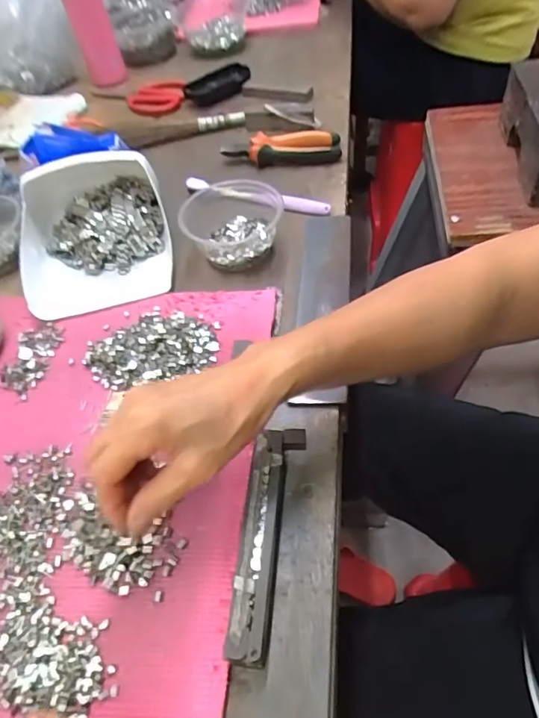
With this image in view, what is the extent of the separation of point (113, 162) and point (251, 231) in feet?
0.550

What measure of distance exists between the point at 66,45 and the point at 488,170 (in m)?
0.732

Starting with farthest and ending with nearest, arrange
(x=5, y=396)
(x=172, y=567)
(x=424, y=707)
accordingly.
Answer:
(x=424, y=707), (x=5, y=396), (x=172, y=567)

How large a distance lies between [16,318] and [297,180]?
36.5cm

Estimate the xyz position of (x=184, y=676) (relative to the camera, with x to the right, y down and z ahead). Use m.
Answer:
(-0.051, 0.191, 0.302)

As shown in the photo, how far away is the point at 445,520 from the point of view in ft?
1.821

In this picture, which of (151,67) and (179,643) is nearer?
(179,643)

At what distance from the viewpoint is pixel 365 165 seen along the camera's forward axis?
5.829 feet

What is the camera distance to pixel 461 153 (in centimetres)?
68.4

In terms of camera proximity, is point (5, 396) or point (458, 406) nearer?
point (5, 396)

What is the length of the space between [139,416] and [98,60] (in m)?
0.833

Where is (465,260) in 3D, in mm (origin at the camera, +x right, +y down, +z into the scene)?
(145, -73, 370)

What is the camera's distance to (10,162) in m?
0.754

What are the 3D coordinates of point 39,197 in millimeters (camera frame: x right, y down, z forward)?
(-252, -177, 549)

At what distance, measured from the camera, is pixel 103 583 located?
0.337 m

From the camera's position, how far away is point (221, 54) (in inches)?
37.19

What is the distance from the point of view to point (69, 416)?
1.409ft

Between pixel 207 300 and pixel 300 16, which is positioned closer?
pixel 207 300

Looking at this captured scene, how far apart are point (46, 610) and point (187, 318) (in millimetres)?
261

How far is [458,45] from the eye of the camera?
1.046 metres

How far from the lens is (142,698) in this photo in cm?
29.7

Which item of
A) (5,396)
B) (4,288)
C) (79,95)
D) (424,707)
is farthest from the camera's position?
(79,95)

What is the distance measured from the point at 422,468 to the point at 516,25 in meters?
0.949
